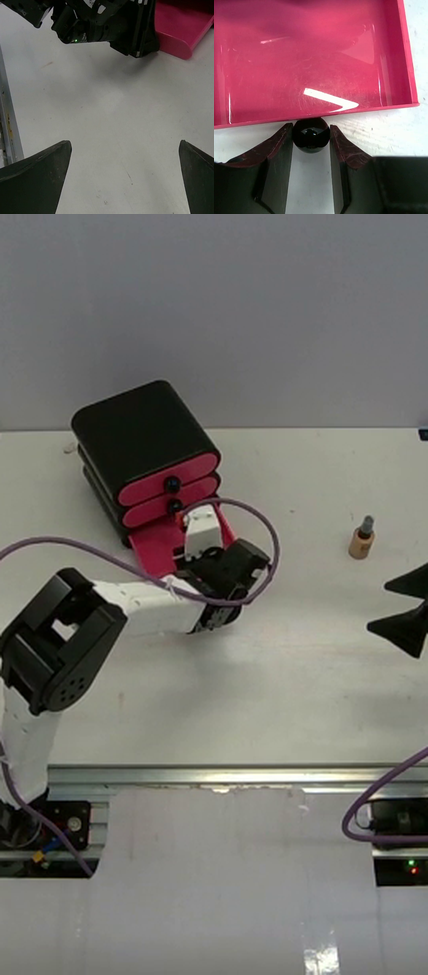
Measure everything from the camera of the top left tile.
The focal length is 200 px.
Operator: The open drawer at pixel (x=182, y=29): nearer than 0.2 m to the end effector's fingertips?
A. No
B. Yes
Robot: A.
